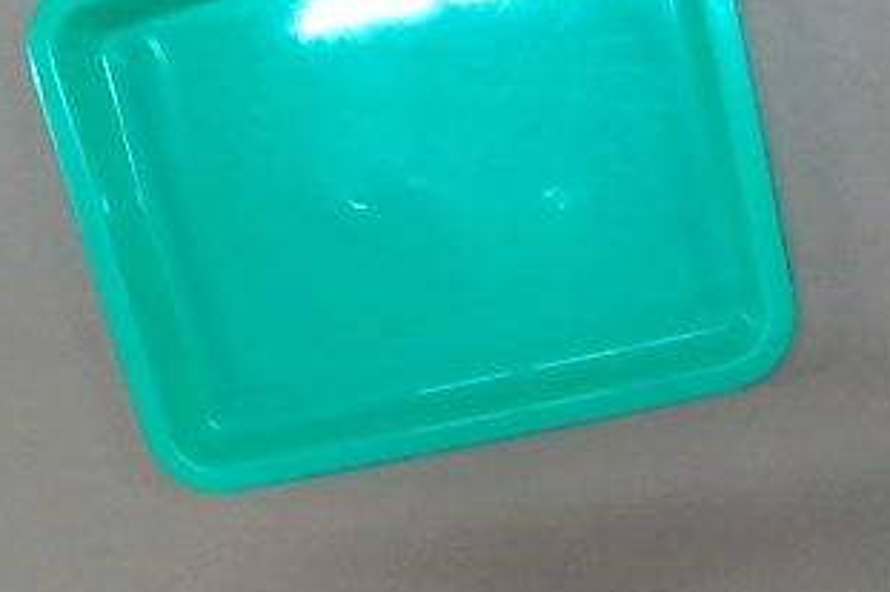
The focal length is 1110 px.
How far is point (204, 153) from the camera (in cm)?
56.8
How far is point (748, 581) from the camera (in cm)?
59.5
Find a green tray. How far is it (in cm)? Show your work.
Position in the image: (410, 144)
Endpoints: (92, 260), (750, 84)
Apparent size = sqrt((750 - 92)^2 + (260 - 84)^2) = 681 px
Actual size: about 33.2 cm
Depth = focal length * actual size / apparent size = 1110 * 33.2 / 681 = 54.1 cm
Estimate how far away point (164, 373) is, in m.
0.575
